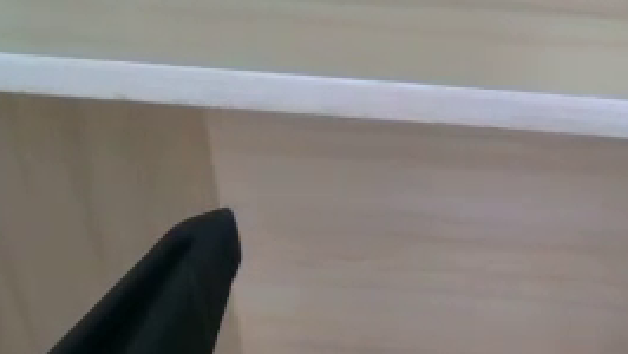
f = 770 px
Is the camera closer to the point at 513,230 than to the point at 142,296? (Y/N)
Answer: N.
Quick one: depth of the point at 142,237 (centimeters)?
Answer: 81.4cm.
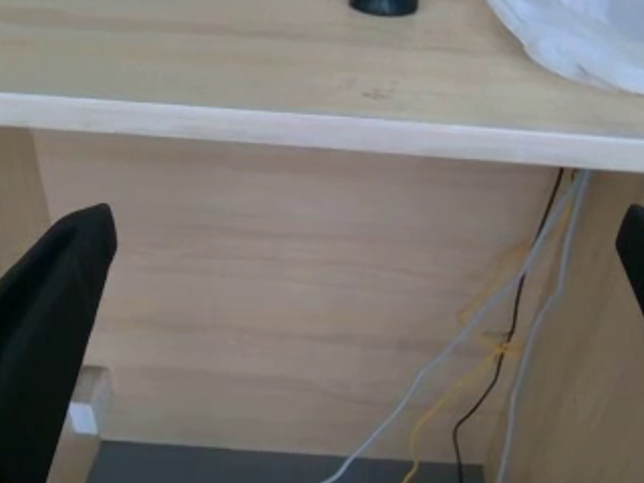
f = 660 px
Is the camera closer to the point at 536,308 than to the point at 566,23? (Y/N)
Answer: N.
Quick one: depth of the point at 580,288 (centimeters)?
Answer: 86.4cm.
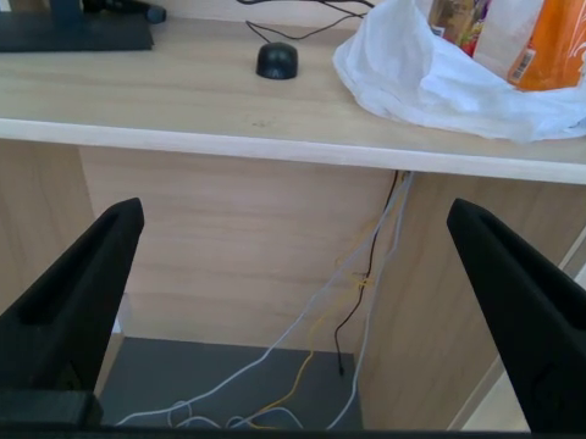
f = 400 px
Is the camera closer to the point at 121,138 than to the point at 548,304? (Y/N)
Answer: N.
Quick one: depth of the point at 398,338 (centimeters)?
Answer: 90.9cm.
